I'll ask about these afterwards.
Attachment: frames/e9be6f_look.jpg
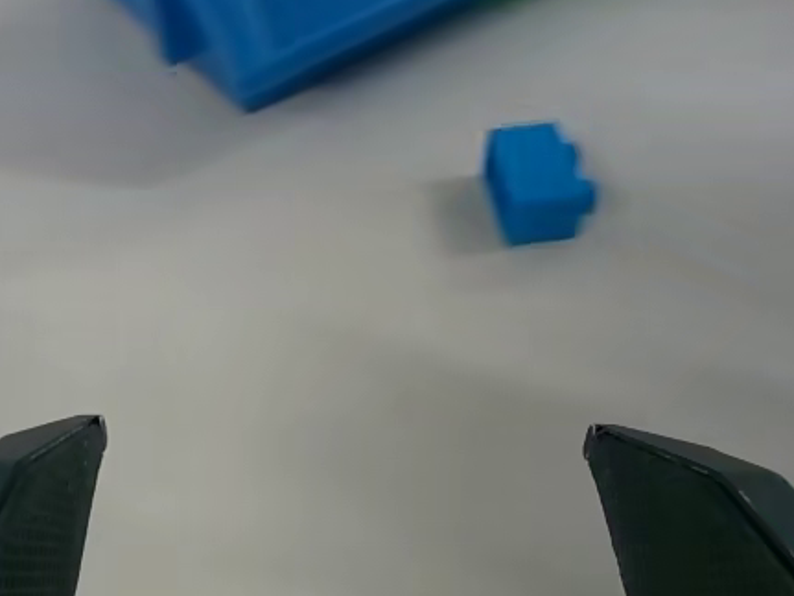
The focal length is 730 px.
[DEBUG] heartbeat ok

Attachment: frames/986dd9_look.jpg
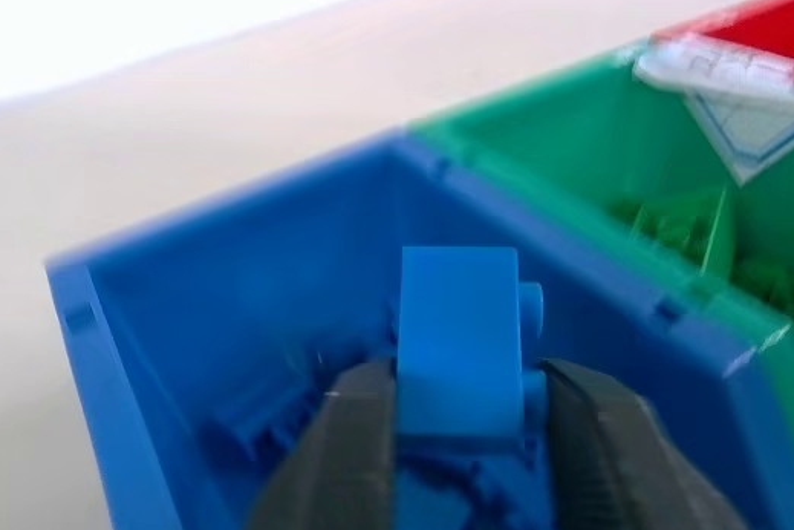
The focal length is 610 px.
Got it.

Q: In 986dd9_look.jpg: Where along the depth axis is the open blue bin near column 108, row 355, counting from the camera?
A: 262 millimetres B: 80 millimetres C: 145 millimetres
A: C: 145 millimetres
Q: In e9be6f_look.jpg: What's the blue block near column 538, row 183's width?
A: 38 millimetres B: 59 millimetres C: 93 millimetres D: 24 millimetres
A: D: 24 millimetres
